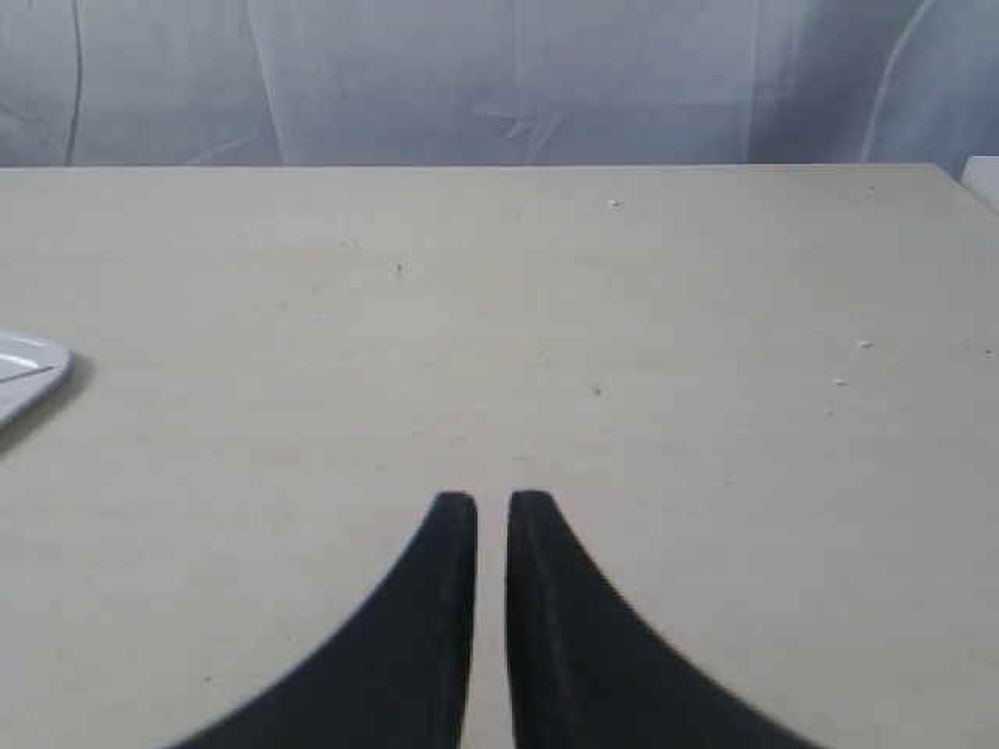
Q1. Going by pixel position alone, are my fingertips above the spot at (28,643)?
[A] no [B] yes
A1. B

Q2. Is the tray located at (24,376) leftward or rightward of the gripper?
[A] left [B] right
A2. A

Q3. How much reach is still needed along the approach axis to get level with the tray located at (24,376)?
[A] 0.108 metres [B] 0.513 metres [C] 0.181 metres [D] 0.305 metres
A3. D

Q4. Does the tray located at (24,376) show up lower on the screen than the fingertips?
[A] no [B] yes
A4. A

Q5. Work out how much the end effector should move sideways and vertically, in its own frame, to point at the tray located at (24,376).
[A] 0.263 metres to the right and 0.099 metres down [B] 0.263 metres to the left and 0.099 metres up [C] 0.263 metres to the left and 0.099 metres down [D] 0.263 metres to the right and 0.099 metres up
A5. C

